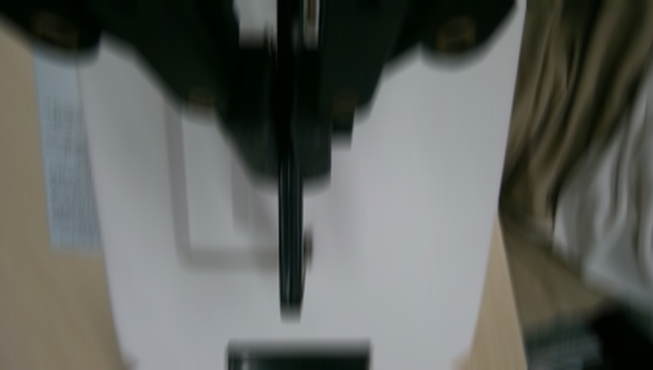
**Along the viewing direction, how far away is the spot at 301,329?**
15 cm

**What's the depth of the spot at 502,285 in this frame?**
31 cm

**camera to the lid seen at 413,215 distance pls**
14 cm

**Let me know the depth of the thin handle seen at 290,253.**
10 cm

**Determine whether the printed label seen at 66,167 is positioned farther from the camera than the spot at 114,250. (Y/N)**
Y

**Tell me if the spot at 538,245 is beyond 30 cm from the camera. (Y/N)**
Y

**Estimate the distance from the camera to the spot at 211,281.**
15 cm

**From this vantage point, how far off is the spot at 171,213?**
14 cm

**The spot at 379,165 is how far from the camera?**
13 cm

